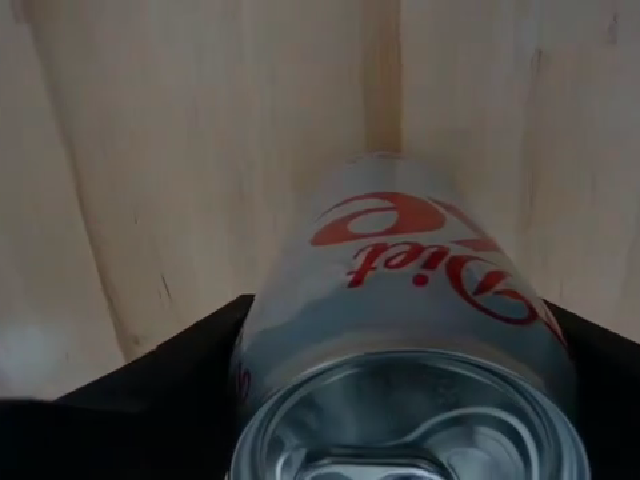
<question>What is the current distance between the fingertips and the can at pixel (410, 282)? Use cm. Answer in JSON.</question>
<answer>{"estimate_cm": 4.5}</answer>
